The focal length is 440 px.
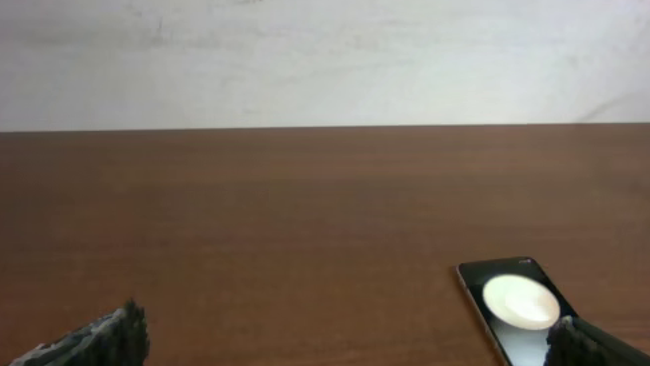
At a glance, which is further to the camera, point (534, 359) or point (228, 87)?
point (228, 87)

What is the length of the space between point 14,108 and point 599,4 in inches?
30.86

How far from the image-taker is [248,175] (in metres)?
0.50

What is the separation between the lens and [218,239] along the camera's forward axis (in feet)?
1.31

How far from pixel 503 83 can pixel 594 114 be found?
0.543 feet

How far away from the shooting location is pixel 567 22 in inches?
22.14

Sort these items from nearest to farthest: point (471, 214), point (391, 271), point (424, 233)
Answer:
point (391, 271)
point (424, 233)
point (471, 214)

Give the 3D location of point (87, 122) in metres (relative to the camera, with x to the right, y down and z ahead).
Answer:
(-0.316, -0.081, 0.602)

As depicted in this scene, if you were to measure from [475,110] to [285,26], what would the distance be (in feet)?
0.96

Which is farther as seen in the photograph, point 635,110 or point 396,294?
point 635,110

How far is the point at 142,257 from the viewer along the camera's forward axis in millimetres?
380

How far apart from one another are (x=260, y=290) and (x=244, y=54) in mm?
337

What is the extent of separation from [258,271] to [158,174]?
0.694 feet

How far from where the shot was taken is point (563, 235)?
39.8 centimetres

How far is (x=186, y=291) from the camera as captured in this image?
344 millimetres

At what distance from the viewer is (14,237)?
40.5cm

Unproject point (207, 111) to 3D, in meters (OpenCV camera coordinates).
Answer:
(-0.157, -0.097, 0.603)

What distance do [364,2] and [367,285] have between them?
365mm

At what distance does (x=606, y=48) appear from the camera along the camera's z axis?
0.58 metres

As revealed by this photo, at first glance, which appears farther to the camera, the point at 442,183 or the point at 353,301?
the point at 442,183

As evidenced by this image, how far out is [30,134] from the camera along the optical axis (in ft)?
1.96

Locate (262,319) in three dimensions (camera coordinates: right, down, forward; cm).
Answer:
(-4.4, 9.9, 31.8)

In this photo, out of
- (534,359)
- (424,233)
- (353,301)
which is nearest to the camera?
(534,359)
